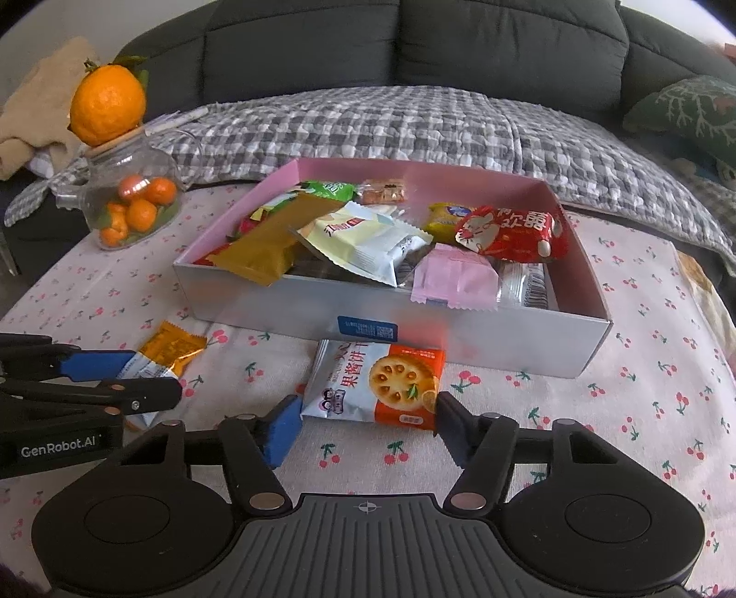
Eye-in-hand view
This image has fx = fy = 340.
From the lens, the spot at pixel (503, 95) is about six hundred three millimetres away.
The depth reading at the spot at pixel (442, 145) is three hundred seventeen millimetres.
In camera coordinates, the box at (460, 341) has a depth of one hundred sixty-eight millimetres.
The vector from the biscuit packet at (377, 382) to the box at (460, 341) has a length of forty-seven millimetres.
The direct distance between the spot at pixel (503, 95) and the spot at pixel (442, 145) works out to four hundred eighty millimetres.
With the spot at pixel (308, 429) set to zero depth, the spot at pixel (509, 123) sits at one hundred eighty-six millimetres.
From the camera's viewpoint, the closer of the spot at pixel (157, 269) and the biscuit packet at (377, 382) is the biscuit packet at (377, 382).
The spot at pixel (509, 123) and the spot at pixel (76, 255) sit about five hundred seventy-six millimetres from each other.
